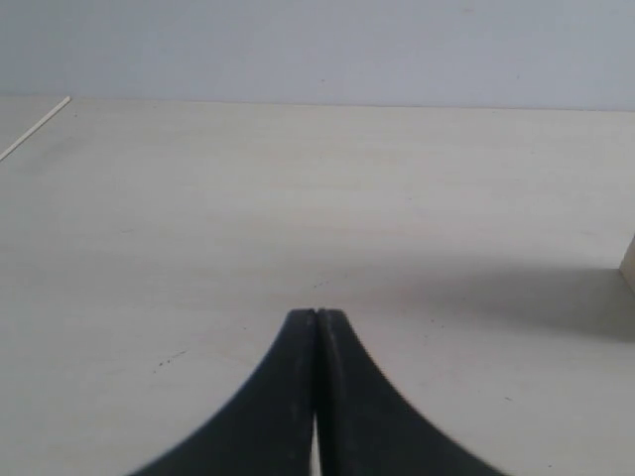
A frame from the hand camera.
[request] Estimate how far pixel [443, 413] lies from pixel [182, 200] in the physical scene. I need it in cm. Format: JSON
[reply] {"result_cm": 30.7}
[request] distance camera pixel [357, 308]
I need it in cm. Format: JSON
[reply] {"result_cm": 36.1}
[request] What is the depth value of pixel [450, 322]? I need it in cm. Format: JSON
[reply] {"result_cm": 35.1}
